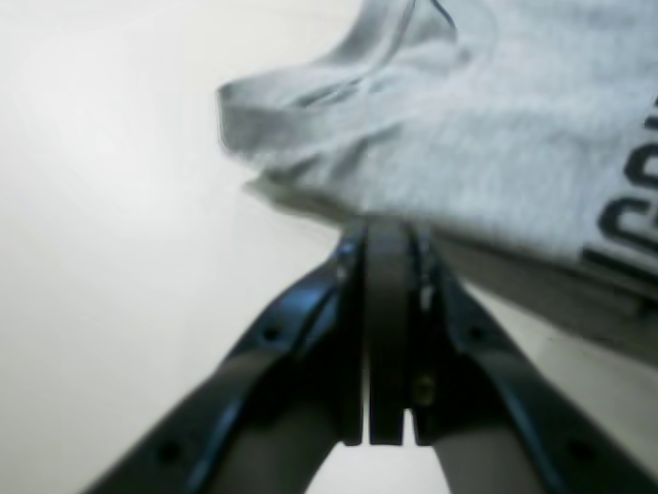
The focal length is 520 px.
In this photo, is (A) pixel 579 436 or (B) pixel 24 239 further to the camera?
(B) pixel 24 239

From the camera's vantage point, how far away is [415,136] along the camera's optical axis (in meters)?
0.253

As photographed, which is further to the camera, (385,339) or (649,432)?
(649,432)

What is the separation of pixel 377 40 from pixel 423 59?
1.34 inches

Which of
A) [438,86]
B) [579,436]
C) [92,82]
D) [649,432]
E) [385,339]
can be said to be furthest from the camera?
[92,82]

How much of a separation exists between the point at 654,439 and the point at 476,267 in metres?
0.094

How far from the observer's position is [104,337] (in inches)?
9.28

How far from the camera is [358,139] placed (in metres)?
0.257

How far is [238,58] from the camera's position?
0.362 metres

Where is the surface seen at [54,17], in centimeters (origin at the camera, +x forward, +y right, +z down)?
(46.9, -23.1, -19.4)

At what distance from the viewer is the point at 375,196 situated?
0.783ft

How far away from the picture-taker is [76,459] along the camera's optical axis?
0.197 m

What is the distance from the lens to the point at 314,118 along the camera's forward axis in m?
0.270

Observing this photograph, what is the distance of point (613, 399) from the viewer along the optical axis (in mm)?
179

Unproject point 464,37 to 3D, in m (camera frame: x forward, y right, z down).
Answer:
(0.286, 0.076, -0.116)

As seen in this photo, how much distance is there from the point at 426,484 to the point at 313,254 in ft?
0.373

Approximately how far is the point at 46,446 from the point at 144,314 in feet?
0.204

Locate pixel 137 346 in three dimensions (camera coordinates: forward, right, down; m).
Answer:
(0.229, -0.080, 0.042)

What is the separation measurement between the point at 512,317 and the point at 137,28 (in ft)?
1.205

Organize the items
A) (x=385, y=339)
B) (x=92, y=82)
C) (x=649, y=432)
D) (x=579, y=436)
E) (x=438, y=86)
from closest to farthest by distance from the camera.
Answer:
(x=579, y=436), (x=385, y=339), (x=649, y=432), (x=438, y=86), (x=92, y=82)

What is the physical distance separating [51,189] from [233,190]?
0.372ft

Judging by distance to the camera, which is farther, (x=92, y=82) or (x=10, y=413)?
(x=92, y=82)

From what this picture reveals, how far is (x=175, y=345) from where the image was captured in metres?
0.225
